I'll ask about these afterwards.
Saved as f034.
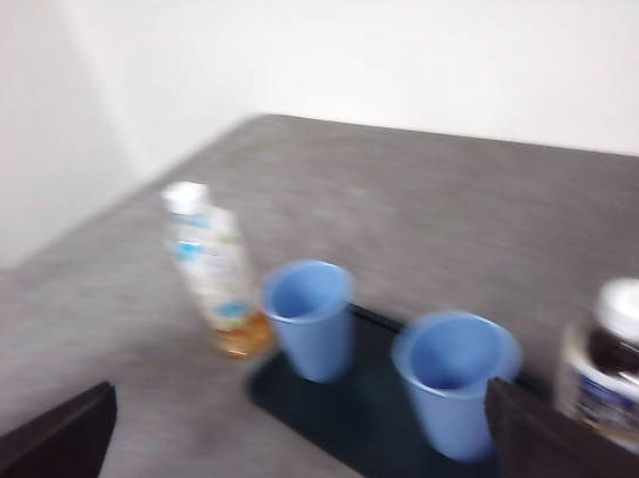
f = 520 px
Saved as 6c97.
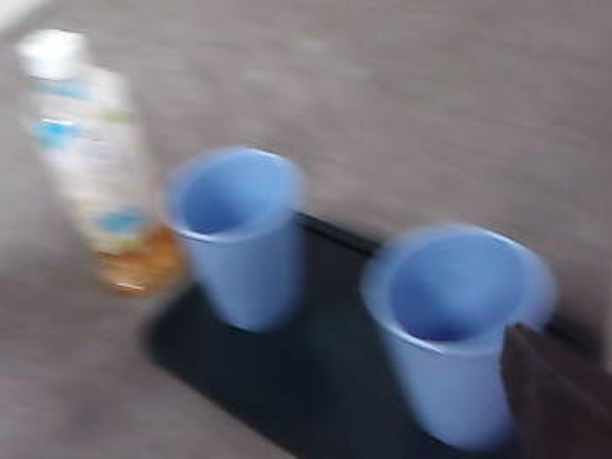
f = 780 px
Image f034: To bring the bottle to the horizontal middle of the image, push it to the right.
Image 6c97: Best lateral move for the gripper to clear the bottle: right.
